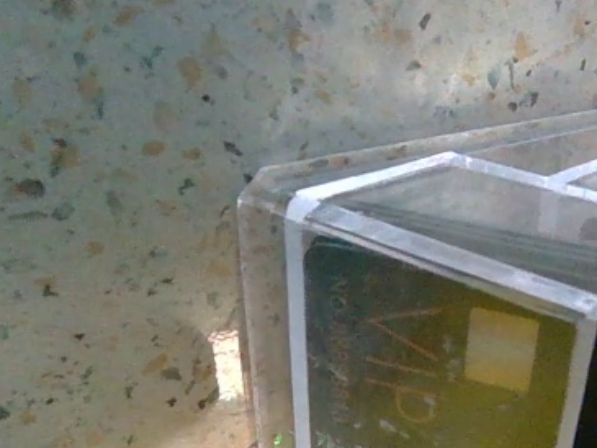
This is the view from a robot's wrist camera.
Less than 0.12 m from the camera: is that where the spot located at (x=398, y=378) is? (yes/no) Yes
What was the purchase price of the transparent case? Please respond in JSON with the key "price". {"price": "cannot be determined from the photo"}
Report the depth value at the surface at (x=480, y=439). Approximately 0.080 m
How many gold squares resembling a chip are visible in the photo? One gold square.
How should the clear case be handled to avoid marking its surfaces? Grip it gently by its edges.
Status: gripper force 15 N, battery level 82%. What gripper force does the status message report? 15 N.
How far is the surface at (x=110, y=36) from me, looking through this camera? Approximately 0.075 m
